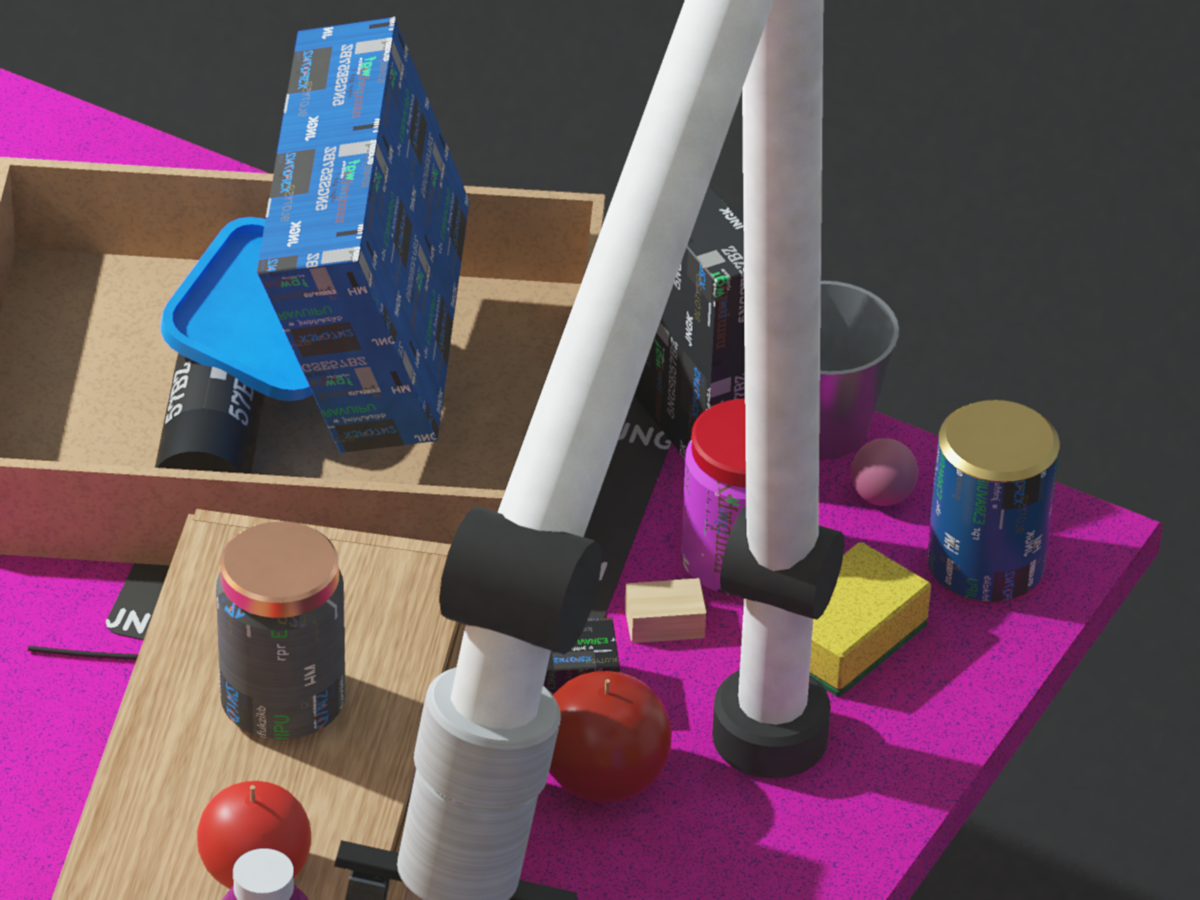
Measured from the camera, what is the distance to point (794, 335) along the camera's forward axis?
101.68 inches

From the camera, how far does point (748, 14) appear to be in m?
2.277

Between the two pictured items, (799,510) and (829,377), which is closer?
(799,510)

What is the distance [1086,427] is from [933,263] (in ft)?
0.834

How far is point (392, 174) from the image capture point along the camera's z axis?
2931 mm

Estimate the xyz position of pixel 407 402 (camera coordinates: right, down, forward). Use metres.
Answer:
(-0.119, -0.029, 2.933)

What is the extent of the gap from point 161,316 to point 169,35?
4.884ft

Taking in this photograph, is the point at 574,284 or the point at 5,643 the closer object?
the point at 5,643

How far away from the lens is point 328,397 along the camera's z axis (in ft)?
9.629

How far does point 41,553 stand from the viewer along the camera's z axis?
2.962m

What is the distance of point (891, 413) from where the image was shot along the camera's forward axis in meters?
4.202

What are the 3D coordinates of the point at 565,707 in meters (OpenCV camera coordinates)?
(-0.020, 0.151, 2.787)

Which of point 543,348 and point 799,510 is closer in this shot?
point 799,510

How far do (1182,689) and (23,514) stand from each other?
52.24 inches

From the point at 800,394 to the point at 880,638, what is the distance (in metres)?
0.315

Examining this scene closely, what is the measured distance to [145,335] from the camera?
3.119m

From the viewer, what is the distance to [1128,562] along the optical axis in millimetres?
2988
